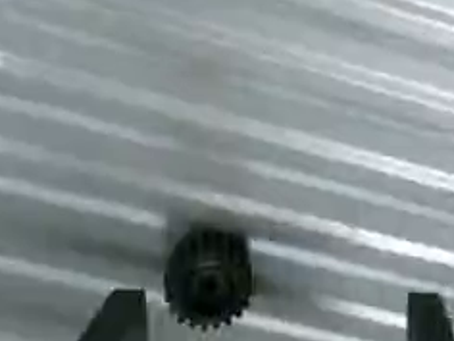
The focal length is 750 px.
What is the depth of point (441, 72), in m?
0.187
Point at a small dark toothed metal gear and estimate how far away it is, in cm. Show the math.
Pixel: (210, 284)
Edges: (196, 325), (223, 231)
Apparent span = sqrt((223 - 196)^2 + (325 - 231)^2) = 98 px
Real span ≈ 2.3 cm
Distance from the camera = focal length * real span / apparent span = 750 * 2.3 / 98 = 17.6 cm
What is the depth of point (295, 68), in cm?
18.3
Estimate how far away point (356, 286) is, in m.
0.193
